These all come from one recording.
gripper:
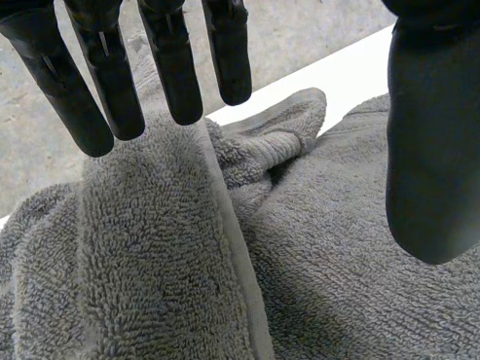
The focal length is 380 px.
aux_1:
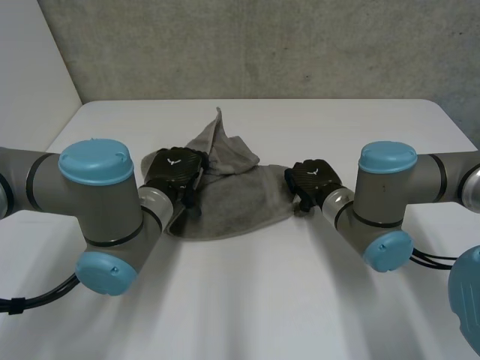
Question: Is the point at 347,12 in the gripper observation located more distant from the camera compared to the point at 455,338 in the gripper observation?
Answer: yes

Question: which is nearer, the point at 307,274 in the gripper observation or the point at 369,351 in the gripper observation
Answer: the point at 369,351 in the gripper observation

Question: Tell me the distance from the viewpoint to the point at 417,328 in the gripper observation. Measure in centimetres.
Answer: roughly 13.1 centimetres

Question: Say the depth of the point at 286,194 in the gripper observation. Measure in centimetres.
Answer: roughly 21.1 centimetres

